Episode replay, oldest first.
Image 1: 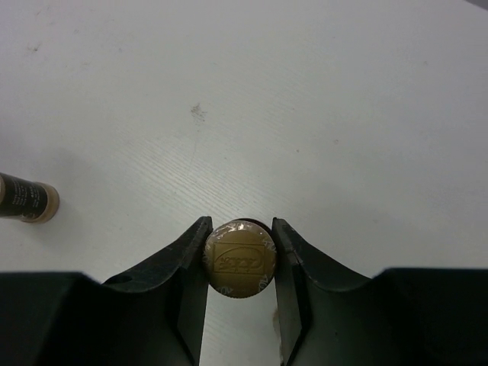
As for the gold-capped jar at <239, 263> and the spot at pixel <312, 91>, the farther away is the spot at pixel <312, 91>.
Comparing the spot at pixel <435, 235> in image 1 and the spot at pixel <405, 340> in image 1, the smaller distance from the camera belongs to the spot at pixel <405, 340> in image 1.
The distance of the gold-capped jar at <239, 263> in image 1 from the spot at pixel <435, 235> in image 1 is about 245 millimetres.
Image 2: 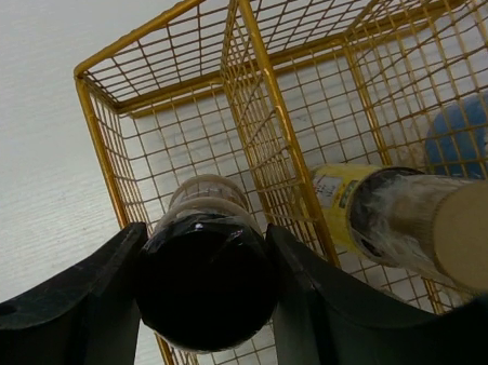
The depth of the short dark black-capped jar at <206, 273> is 114 millimetres.
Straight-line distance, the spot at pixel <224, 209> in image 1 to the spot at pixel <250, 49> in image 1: 171 millimetres.
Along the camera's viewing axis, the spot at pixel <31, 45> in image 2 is 284 millimetres out.
